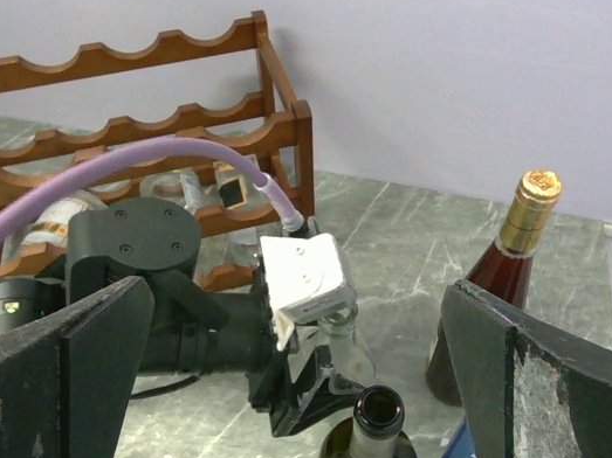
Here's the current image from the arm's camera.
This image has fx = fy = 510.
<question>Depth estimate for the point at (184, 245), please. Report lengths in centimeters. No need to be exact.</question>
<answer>28 cm.</answer>
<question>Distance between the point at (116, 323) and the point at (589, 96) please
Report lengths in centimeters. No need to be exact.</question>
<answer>67 cm.</answer>
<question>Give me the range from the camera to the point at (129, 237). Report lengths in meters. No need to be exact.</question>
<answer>0.27 m.</answer>
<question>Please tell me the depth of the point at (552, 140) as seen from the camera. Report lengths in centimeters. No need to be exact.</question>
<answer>69 cm.</answer>
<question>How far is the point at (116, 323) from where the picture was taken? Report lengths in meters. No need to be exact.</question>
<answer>0.13 m.</answer>
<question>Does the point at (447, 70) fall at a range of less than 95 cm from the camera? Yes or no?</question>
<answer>Yes.</answer>
